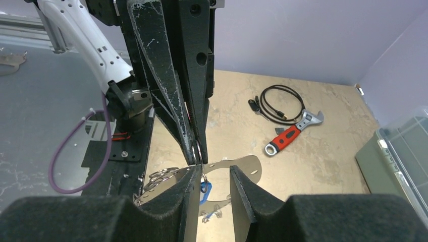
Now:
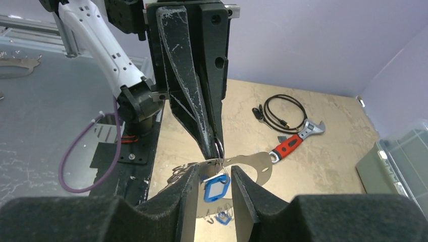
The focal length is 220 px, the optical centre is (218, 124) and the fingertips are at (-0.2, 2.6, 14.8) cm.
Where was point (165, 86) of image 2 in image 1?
[145, 84]
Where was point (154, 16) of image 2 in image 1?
[125, 7]
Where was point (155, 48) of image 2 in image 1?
[130, 43]
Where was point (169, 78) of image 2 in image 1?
[148, 76]
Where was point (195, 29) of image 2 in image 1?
[172, 22]
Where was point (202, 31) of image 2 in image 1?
[180, 23]
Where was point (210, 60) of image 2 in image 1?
[190, 56]
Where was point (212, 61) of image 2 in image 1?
[193, 57]
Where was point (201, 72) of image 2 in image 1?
[183, 69]
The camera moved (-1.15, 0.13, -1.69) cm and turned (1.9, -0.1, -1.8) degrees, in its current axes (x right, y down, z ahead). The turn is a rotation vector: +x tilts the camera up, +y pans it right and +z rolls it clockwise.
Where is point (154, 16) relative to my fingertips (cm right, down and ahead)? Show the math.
Same point in image 1: (125, 7)
Lens distortion: small
Without the rotation = (125, 7) rotated by (-1.9, 0.1, 1.8) degrees = (131, 13)
Disparity in x = 131 - 154 = -23 px
Pixels from centre = 131 - 218 = -87 px
Depth = (focal length × move right - pixels from centre × move ahead) / disparity = (220 × (-1.15) - (-87) × (-1.69)) / (-23) = (-253 - 147.03) / (-23) = -400.03 / (-23) = 17.4 cm
Right of the camera = (x - centre x) × depth / focal length = (154 - 218) × 17.4 / 220 = -5.1 cm
Down from the camera = (y - centre y) × depth / focal length = (16 - 124) × 17.4 / 220 = -8.5 cm
From the fingertips = (right, down, depth) - fingertips = (-5.1, -8.5, 17.4) - (-0.2, 2.6, 14.8) = (-4.9, -11.1, 2.6) cm
Is that point where the fingertips would close? no
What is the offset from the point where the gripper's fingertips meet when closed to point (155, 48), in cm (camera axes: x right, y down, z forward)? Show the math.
Same point in image 1: (130, 43)
Lens distortion: small
Without the rotation = (130, 43) rotated by (-1.9, 0.1, 1.8) degrees = (134, 49)
Disparity in x = 134 - 155 = -21 px
Pixels from centre = 134 - 218 = -84 px
Depth = (focal length × move right - pixels from centre × move ahead) / disparity = (220 × (-1.15) - (-84) × (-1.69)) / (-21) = (-253 - 141.96) / (-21) = -394.96 / (-21) = 18.8 cm
Right of the camera = (x - centre x) × depth / focal length = (155 - 218) × 18.8 / 220 = -5.4 cm
Down from the camera = (y - centre y) × depth / focal length = (48 - 124) × 18.8 / 220 = -6.5 cm
From the fingertips = (right, down, depth) - fingertips = (-5.4, -6.5, 18.8) - (-0.2, 2.6, 14.8) = (-5.2, -9.1, 4.0) cm
Is that point where the fingertips would close? no
